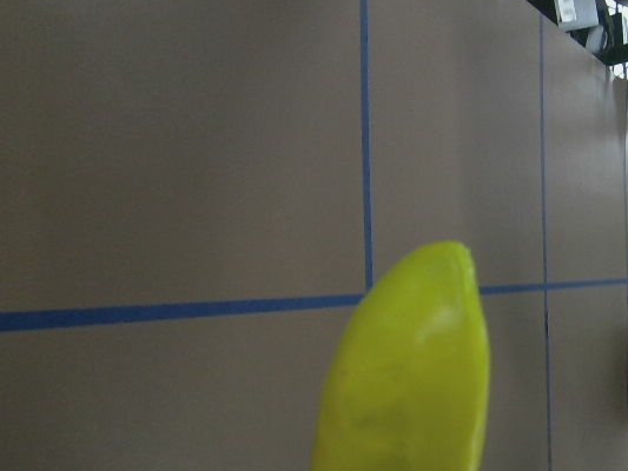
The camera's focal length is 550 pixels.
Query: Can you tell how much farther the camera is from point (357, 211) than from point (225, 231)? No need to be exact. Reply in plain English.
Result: Measured from the camera, point (357, 211) sits behind point (225, 231) by 101 millimeters.
